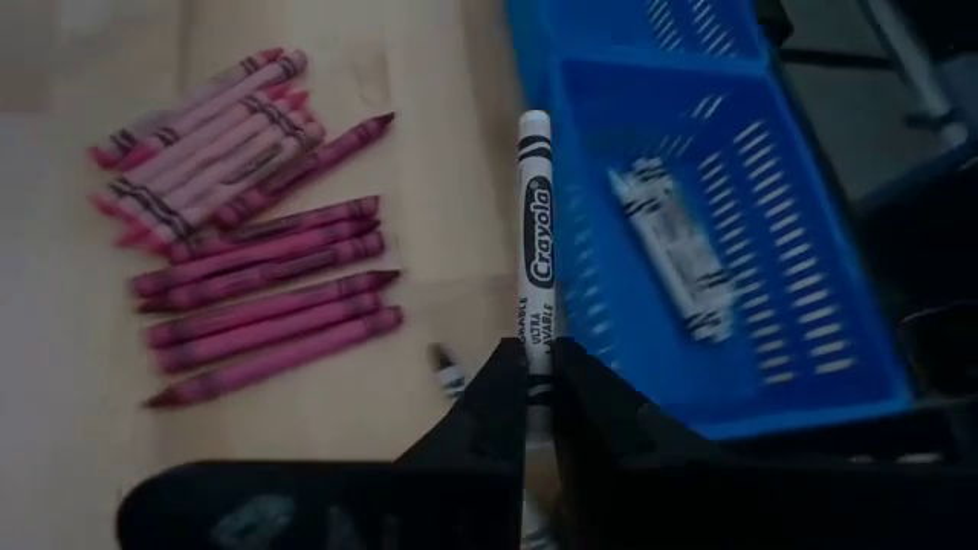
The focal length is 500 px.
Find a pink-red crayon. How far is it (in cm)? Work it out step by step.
Location: (327, 158)
Endpoints: (217, 224), (394, 117)
Apparent span = √((394 - 217)² + (224 - 117)²) = 207 px
True span ≈ 8.9 cm
Distance = focal length × true span / apparent span = 500 × 8.9 / 207 = 21.5 cm
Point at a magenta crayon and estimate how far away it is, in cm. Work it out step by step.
Location: (107, 153)
Endpoints: (95, 161), (269, 49)
Apparent span = √((269 - 95)² + (161 - 49)²) = 207 px
True span ≈ 8.4 cm
Distance = focal length × true span / apparent span = 500 × 8.4 / 207 = 20.3 cm
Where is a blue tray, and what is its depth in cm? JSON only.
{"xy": [806, 368], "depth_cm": 20.6}
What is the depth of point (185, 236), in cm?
18.4
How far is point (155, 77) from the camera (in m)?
0.211
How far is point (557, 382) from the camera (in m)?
0.088
